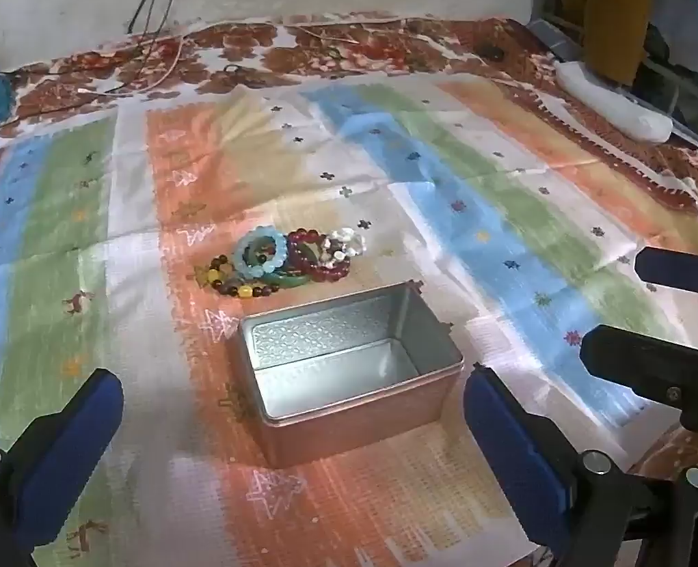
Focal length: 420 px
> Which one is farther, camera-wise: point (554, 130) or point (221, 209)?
point (554, 130)
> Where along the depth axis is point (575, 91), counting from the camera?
0.99 metres
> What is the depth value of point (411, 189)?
0.55 metres
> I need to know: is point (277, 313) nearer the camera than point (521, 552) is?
no
